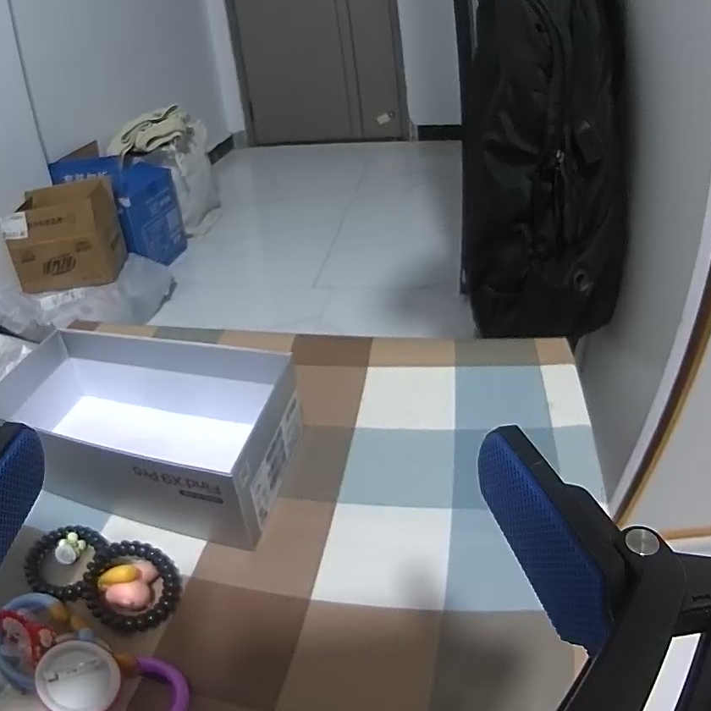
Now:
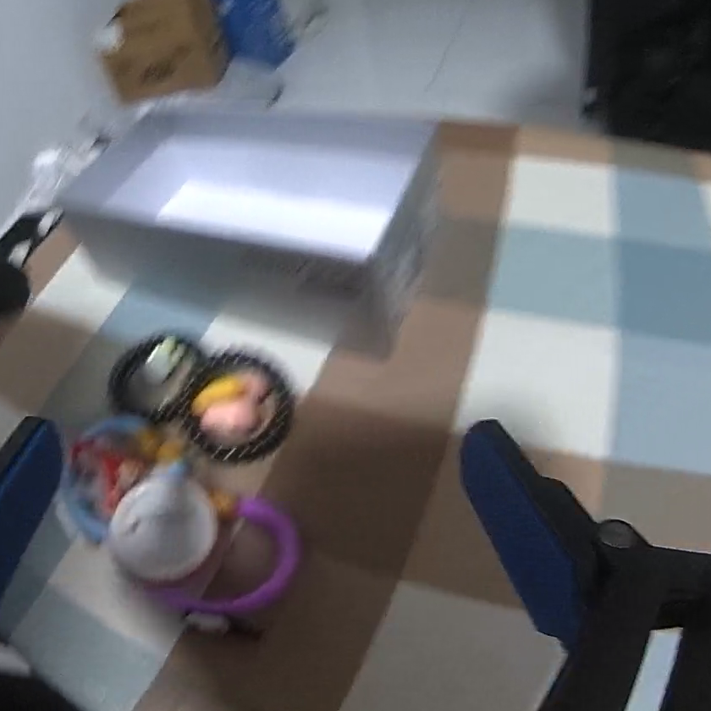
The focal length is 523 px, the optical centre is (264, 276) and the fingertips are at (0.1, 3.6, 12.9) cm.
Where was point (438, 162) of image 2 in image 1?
[293, 385]
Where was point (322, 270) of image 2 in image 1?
[196, 480]
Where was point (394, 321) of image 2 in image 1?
[259, 516]
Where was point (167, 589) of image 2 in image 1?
out of view
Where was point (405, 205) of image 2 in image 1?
[263, 425]
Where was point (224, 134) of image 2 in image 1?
[116, 356]
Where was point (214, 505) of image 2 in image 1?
[117, 662]
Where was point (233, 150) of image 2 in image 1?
[123, 370]
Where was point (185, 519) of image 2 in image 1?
[95, 670]
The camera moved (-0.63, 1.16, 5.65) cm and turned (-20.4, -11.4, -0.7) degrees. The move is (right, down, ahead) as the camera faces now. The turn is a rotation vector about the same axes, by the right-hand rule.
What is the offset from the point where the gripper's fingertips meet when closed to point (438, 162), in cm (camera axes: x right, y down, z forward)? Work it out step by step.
Same point in image 1: (293, 385)
Lens distortion: too large to triangulate
Depth by eye: about 23.1 cm
Right of the camera: about 8.1 cm
Down from the camera: about -5.3 cm
From the fingertips = (right, down, depth) - fingertips = (8.1, -5.3, 23.1) - (0.1, 3.6, 12.9) = (8.0, -8.9, 10.2) cm
Would closing now pinch that exact spot? no
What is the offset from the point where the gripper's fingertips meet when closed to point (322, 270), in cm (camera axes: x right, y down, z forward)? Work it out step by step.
Same point in image 1: (196, 480)
Lens distortion: too large to triangulate
Depth by eye: about 19.0 cm
Right of the camera = (x - centre x) * depth / focal length = (322 - 264) * 19.0 / 523 = 2.1 cm
Down from the camera = (y - centre y) * depth / focal length = (270 - 276) * 19.0 / 523 = -0.2 cm
From the fingertips = (right, down, depth) - fingertips = (2.1, -0.2, 19.0) - (0.1, 3.6, 12.9) = (2.0, -3.8, 6.1) cm
Would closing now pinch that exact spot? no
